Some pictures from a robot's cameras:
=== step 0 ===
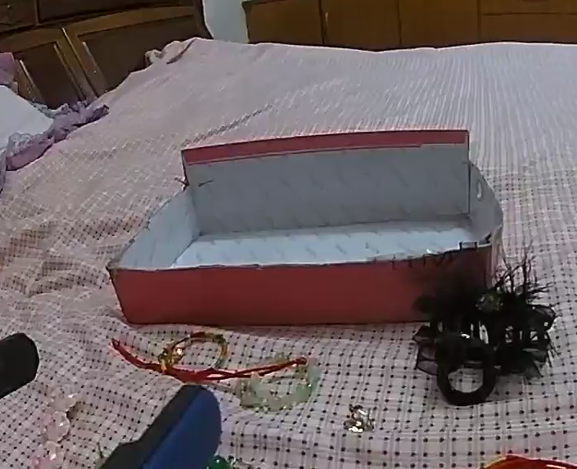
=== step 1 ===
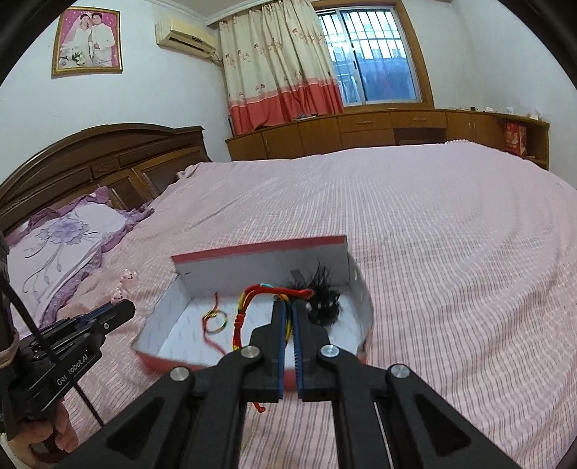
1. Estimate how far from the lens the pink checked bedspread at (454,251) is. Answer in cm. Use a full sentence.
Looking through the camera, the pink checked bedspread at (454,251) is about 28.8 cm away.
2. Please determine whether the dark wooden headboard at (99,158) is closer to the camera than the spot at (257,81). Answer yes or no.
yes
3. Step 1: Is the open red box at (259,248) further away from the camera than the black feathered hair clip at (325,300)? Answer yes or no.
yes
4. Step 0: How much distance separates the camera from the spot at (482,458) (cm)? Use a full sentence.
The scene depth at the spot at (482,458) is 19.1 cm.
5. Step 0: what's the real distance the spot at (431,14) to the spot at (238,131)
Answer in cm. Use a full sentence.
The spot at (238,131) lies at a distance from the spot at (431,14) of about 165.7 cm.
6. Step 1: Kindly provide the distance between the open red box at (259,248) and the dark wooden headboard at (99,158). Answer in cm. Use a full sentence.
The distance of the open red box at (259,248) from the dark wooden headboard at (99,158) is about 113.0 cm.
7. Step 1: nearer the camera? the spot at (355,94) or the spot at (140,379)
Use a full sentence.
Of the two, the spot at (355,94) and the spot at (140,379), the one nearest the camera is the spot at (140,379).
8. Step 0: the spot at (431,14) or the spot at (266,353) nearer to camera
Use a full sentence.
For the spot at (431,14) versus the spot at (266,353), closer to the camera is the spot at (266,353).
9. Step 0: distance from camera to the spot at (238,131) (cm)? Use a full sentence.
Seen from the camera, the spot at (238,131) lies at a depth of 80.7 cm.
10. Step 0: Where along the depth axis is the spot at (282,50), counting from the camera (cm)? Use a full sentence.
The scene depth at the spot at (282,50) is 134.0 cm.
